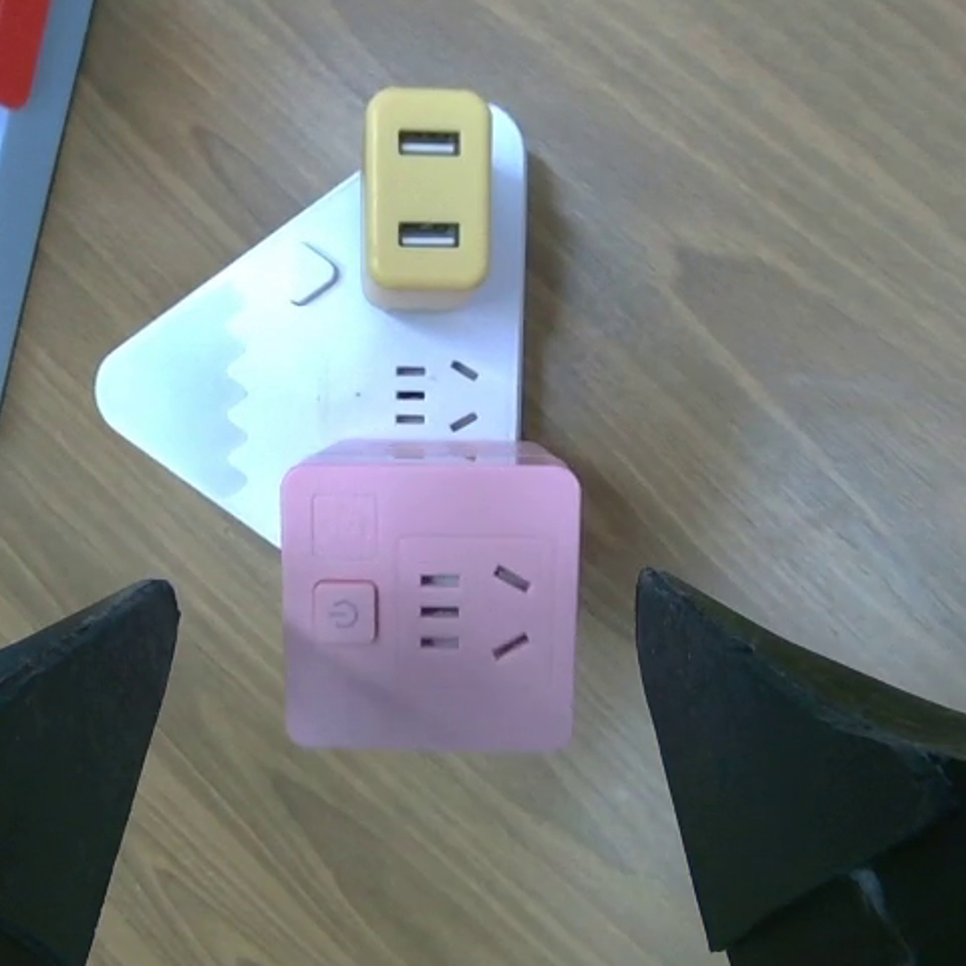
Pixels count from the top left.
**Question:** If this camera image were flipped horizontally twice, which side of the yellow plug seen at (429,149) would the white power strip seen at (276,363) be on: left or right?
[a] left
[b] right
**Answer:** a

**Question:** Turning the image 90 degrees clockwise, in which half would the white power strip seen at (276,363) land, top or bottom?
[a] bottom
[b] top
**Answer:** b

